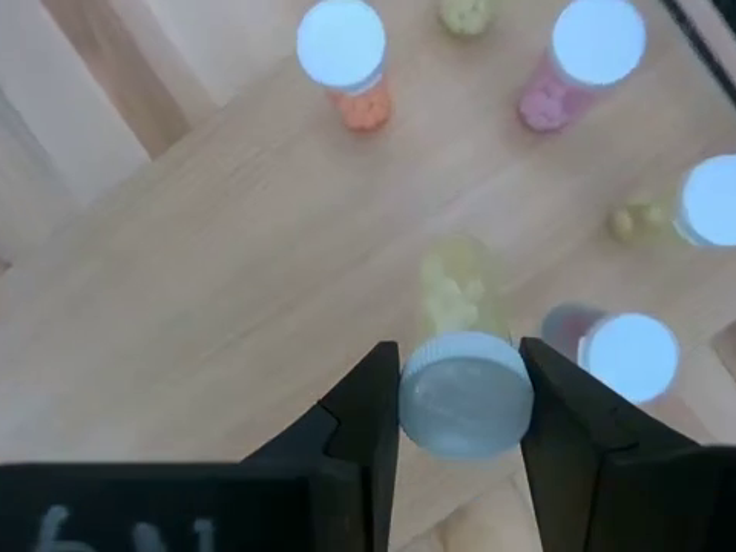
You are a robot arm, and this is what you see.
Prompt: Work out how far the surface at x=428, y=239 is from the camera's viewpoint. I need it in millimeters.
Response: 206mm

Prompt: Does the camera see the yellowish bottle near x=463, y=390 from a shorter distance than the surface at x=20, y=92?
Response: Yes

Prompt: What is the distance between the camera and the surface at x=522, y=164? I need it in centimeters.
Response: 20.1cm

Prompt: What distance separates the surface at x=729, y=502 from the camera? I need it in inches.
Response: 1.4in

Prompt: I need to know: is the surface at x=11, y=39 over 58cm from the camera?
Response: No

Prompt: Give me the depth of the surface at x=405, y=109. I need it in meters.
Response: 0.206m

